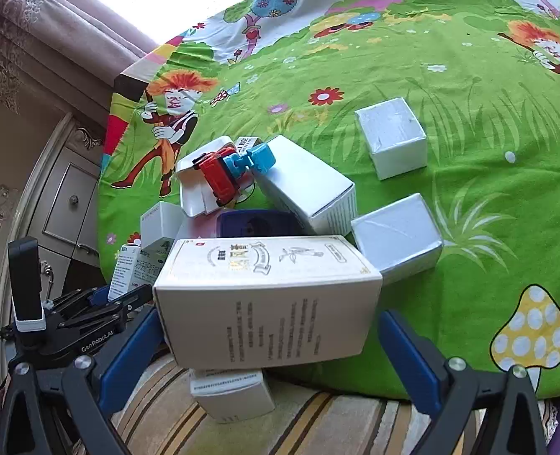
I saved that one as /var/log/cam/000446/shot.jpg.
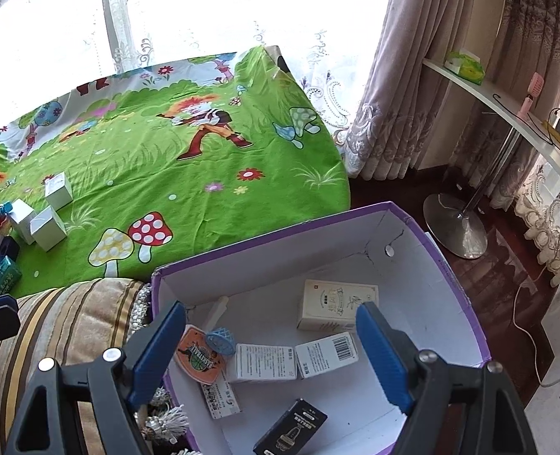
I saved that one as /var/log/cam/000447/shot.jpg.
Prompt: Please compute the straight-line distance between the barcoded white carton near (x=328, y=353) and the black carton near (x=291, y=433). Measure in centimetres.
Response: 10.1 cm

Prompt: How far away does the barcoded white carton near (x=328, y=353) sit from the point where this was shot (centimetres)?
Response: 26.2 cm

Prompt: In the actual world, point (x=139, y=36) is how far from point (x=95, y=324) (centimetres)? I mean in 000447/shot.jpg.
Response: 76.6 cm

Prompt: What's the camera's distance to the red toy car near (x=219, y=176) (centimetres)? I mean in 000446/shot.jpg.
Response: 17.1 cm

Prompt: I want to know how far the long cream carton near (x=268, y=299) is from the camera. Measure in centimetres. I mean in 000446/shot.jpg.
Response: 10.0 cm

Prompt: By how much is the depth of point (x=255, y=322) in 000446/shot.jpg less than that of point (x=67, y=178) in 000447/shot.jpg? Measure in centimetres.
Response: 20.2 cm

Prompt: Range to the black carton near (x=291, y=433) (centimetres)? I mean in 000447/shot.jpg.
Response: 20.5 cm

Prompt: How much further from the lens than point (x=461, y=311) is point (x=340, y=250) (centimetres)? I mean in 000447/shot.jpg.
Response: 12.9 cm

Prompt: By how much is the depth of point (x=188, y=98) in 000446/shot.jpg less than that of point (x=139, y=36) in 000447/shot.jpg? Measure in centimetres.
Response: 11.2 cm

